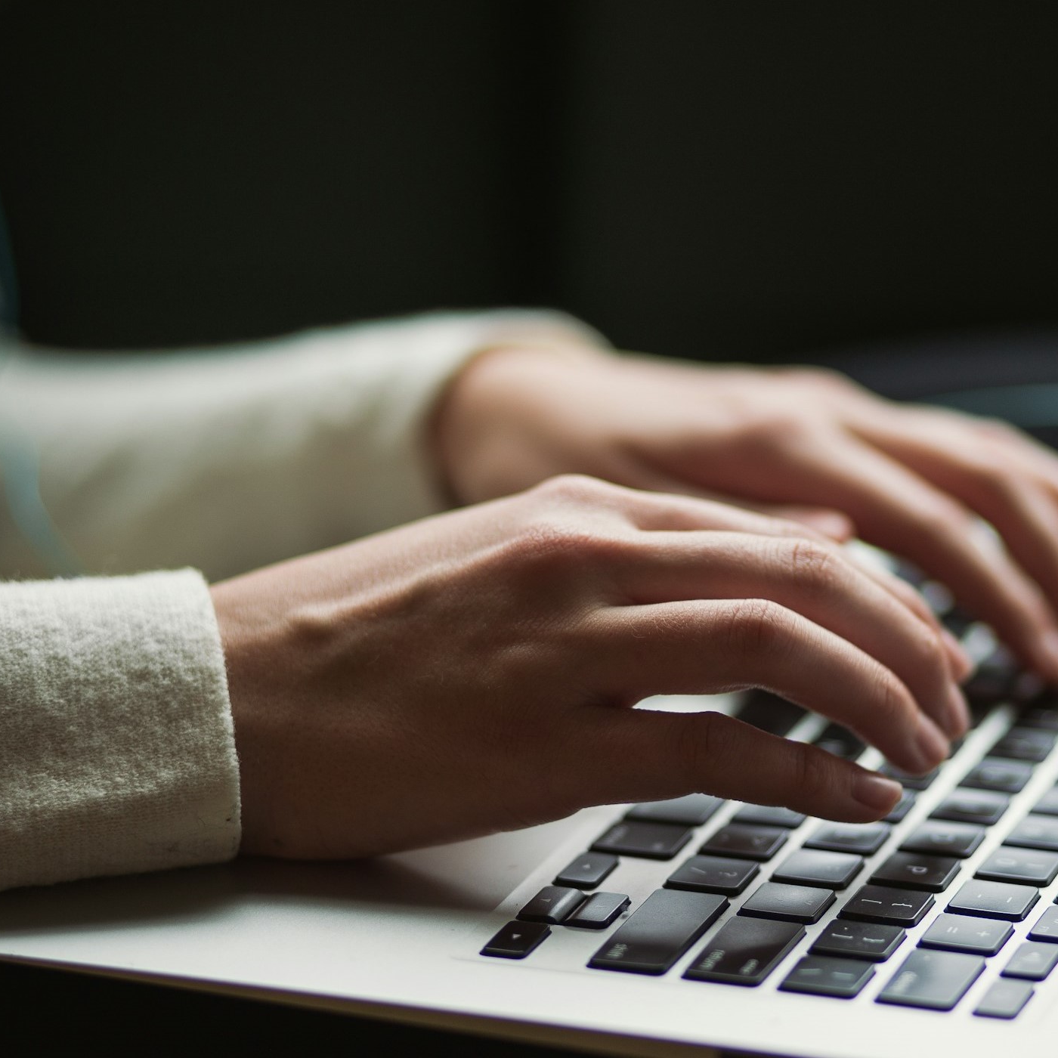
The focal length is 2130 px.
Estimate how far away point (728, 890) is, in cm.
45.2
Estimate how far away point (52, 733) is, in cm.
45.2
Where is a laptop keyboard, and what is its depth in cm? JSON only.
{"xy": [932, 853], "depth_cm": 46.9}
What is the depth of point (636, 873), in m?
0.464
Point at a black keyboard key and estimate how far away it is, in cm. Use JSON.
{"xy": [660, 932], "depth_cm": 43.5}
